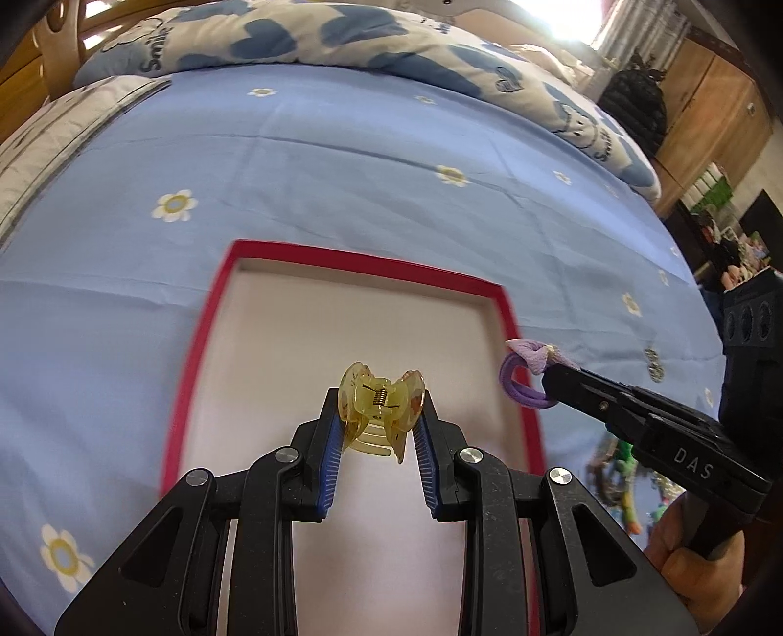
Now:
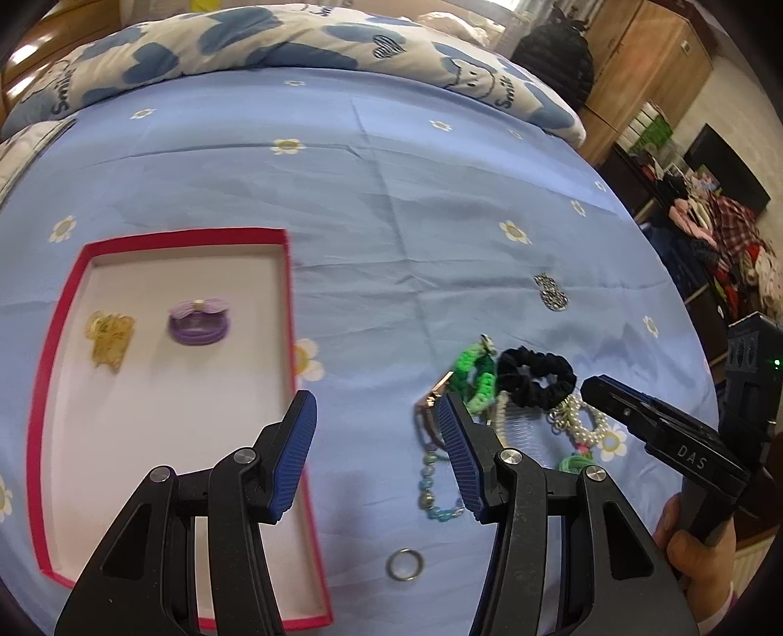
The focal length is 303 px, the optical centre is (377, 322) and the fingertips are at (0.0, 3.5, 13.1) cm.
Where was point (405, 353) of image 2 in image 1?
[580, 420]
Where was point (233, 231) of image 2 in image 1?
[441, 273]
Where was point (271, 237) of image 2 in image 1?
[485, 290]
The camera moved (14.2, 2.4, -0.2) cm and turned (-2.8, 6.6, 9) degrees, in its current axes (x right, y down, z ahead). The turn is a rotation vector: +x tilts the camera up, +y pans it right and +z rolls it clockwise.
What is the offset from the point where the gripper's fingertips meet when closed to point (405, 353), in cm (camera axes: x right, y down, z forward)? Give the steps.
In image 1: (580, 420)
Lens distortion: too large to triangulate
Depth by eye ≈ 23.8 cm
Right of the camera = (x − centre x) × depth / focal length = (405 − 377) × 23.8 / 303 = 2.2 cm
Down from the camera = (y − centre y) × depth / focal length = (353 − 322) × 23.8 / 303 = 2.4 cm
Offset = (right, down, depth) − fingertips = (2.2, 2.4, 23.8) − (0.0, 3.5, 13.1) = (2.2, -1.1, 10.7) cm
Between the fingers? no
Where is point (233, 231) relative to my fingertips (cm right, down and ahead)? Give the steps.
In image 1: (441, 273)
Lens distortion: too large to triangulate
Depth by eye ≈ 22.8 cm
Right of the camera ≈ -12.2 cm
Down from the camera ≈ -7.7 cm
Offset = (right, down, depth) − fingertips = (-12.2, -7.7, 22.8) − (0.0, 3.5, 13.1) = (-12.2, -11.2, 9.7) cm
Between the fingers? no
